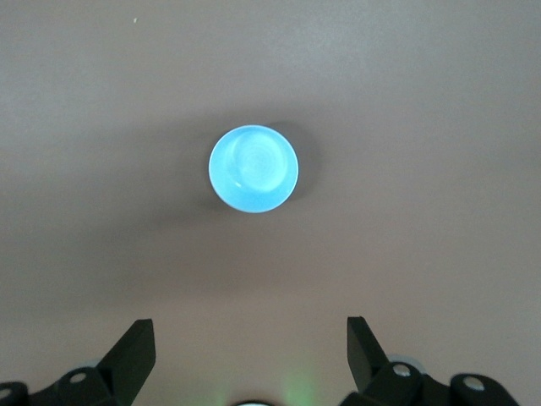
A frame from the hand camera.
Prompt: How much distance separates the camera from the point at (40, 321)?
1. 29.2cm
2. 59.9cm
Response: 2.

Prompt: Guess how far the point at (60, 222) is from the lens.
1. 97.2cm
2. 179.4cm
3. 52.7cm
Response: 3.

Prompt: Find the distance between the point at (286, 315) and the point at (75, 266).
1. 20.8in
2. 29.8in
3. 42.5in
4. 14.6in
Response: 4.

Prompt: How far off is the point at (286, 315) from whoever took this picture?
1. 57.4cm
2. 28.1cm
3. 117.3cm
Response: 1.

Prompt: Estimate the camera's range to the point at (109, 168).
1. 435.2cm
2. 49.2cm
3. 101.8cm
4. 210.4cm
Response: 2.

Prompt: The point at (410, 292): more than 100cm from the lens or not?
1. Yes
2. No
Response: 2.

